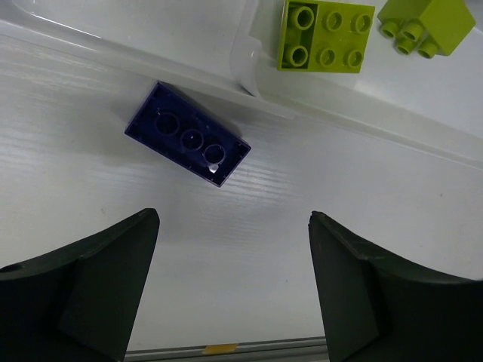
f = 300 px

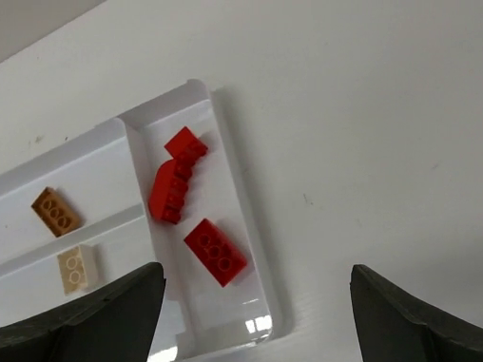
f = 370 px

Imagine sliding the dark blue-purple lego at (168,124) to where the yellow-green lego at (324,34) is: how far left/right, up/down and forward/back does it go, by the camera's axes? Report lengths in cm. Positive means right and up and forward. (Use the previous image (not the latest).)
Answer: 7.9, 4.1, -1.5
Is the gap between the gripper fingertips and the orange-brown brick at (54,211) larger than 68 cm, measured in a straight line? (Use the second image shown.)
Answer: no
